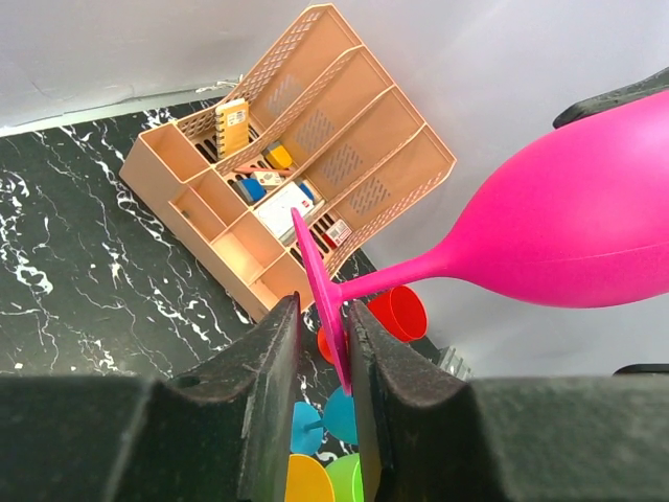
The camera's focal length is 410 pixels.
1. Quick one: depth of the surface at (338,411)?
0.490 m.
2. Report the depth value at the surface at (665,218).
0.132 m.
3. Please compute the straight-line distance between the surface at (492,53) and the surface at (338,411).
0.598 m.
4. How far into the scene is the surface at (646,258), counting from the camera?
0.137 m.
5. Estimate the depth separation of the surface at (492,53) relative to the surface at (71,274).
0.178 m.
